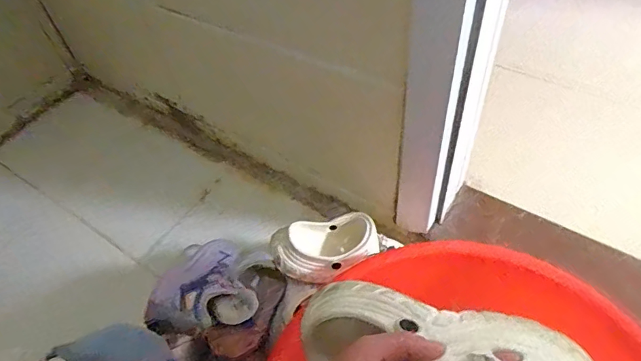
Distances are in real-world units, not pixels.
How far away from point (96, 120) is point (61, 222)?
27.9 centimetres

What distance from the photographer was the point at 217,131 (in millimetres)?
1140

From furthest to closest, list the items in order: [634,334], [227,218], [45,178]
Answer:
[45,178] > [227,218] > [634,334]

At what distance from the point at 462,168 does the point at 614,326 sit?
36.8cm

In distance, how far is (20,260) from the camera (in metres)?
1.088

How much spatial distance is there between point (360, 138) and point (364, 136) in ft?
0.039

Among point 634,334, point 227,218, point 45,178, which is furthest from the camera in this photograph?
point 45,178

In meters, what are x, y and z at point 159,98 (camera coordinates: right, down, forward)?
(-0.407, -0.206, 1.170)

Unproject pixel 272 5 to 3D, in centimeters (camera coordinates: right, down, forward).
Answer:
(-9.5, -34.8, 92.2)

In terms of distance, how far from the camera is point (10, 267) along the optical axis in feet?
3.540

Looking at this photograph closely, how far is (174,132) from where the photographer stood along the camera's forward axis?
3.857 ft

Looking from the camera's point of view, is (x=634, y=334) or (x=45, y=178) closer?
(x=634, y=334)

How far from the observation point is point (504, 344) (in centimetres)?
36.4

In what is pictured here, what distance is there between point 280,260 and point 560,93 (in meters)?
0.692

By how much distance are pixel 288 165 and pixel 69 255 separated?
0.559m

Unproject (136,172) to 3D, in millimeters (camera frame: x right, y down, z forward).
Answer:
(-465, -20, 1171)

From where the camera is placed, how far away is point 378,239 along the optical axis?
786 millimetres

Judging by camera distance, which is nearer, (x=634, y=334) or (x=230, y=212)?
(x=634, y=334)

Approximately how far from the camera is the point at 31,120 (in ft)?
3.955

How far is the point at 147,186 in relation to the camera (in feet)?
3.775

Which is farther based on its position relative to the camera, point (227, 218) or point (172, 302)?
point (227, 218)

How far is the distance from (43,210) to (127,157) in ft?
0.766

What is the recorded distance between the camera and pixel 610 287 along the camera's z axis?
800 mm
